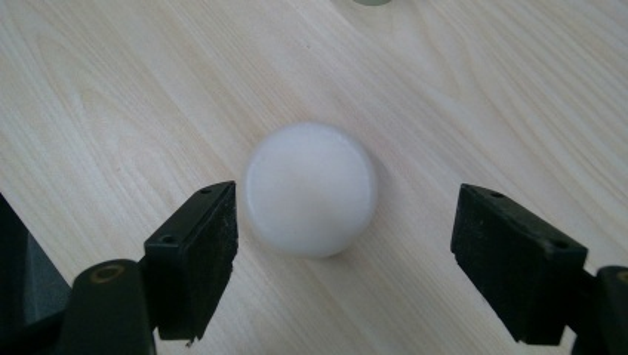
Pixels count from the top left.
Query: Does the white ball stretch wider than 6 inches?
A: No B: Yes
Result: A: No
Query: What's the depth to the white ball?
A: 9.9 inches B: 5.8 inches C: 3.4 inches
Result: B: 5.8 inches
